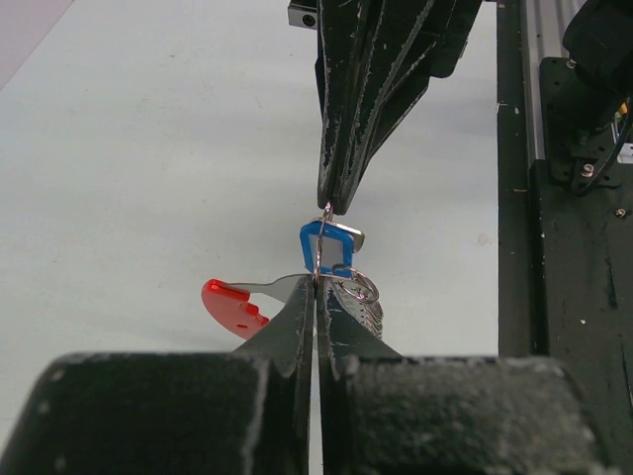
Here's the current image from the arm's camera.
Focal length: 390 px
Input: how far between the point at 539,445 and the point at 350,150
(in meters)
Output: around 0.116 meters
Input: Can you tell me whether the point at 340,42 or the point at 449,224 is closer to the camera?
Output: the point at 340,42
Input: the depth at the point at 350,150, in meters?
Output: around 0.135 meters
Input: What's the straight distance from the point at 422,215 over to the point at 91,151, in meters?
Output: around 0.430 meters
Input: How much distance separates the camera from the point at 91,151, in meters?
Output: around 0.504 meters
